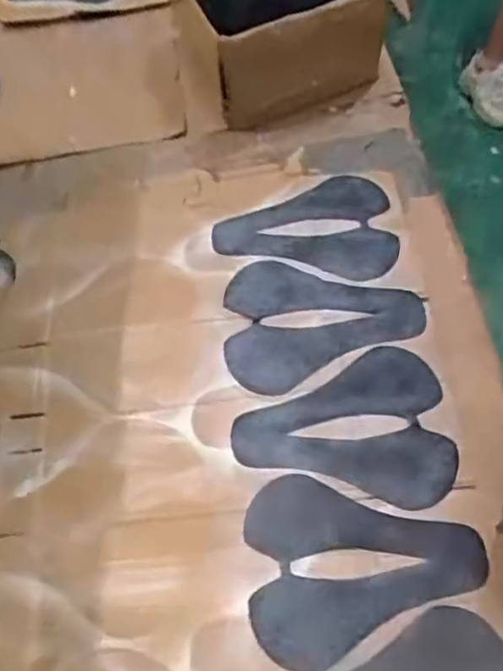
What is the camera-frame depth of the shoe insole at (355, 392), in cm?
71.8
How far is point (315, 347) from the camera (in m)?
0.771
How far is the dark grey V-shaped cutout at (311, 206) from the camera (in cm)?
85.9
